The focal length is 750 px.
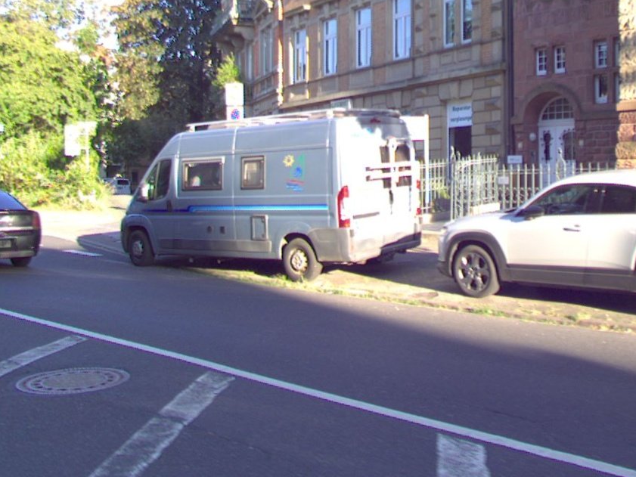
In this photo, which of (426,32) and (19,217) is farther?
(426,32)

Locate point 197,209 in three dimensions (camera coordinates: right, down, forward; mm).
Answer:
(-2010, -504, 13025)

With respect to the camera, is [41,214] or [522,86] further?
[522,86]

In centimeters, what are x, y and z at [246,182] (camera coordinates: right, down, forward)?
(-112, -88, 1218)

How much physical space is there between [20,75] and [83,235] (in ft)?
80.4

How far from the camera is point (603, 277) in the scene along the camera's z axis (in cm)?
838

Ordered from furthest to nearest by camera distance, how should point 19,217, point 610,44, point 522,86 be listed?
point 522,86 > point 610,44 > point 19,217

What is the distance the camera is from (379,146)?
38.0 feet

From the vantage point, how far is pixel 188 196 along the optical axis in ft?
43.2

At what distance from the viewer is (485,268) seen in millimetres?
9622

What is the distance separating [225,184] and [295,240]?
3100 mm

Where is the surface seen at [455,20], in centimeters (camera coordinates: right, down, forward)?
(427, -656, 2260)

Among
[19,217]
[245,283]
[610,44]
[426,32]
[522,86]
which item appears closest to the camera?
[245,283]

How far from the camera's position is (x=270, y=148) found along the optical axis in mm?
11879

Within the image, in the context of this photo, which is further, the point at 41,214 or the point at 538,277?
the point at 41,214

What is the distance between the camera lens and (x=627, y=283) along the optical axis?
27.0ft

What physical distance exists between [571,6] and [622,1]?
2872 millimetres

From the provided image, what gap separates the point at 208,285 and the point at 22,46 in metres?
36.6

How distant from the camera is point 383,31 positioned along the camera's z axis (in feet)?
85.1

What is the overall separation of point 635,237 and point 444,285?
9.77 ft

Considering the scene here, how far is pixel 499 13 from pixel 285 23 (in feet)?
43.0

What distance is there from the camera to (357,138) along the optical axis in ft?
36.8

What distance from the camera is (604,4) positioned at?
1849 centimetres
